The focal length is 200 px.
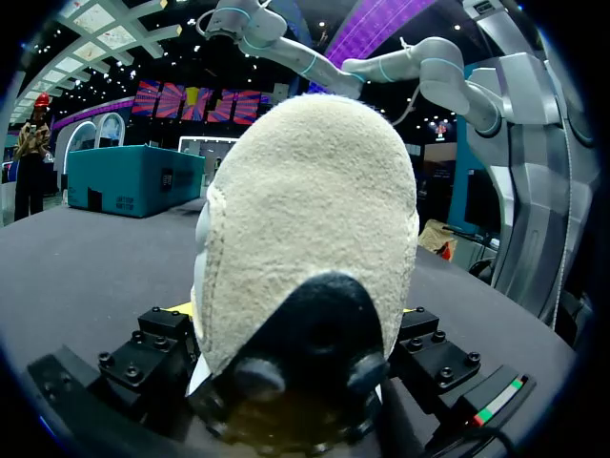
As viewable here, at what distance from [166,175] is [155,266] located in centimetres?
30.8

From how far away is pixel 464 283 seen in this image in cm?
22.3

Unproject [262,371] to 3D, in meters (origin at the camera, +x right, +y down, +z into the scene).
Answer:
(-0.009, 0.037, 0.043)

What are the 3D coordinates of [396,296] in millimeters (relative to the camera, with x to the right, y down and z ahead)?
(28, 19, 51)

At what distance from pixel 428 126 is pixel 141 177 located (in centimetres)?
511.9

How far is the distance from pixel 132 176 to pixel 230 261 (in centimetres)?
39.0

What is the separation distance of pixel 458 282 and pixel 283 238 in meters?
0.315

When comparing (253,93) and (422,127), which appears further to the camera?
(253,93)

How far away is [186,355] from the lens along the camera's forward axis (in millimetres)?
61

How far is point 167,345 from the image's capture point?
5.1cm

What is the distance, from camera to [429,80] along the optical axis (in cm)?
29.1

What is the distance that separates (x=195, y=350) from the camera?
2.64 inches

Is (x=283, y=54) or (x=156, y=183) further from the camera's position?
(x=283, y=54)

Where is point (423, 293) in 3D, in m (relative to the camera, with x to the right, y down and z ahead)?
(0.146, 0.075, 0.194)

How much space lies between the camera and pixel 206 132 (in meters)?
4.395

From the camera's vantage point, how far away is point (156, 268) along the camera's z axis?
0.163 meters

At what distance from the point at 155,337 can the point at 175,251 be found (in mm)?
182

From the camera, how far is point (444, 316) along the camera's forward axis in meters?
0.146

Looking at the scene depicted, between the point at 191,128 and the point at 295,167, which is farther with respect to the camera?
the point at 191,128

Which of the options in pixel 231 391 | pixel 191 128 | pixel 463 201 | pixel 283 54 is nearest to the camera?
pixel 231 391

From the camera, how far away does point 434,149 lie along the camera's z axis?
341.1 cm

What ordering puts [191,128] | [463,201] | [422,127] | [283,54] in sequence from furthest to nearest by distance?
1. [191,128]
2. [422,127]
3. [463,201]
4. [283,54]

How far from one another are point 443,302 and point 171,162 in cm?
56.1
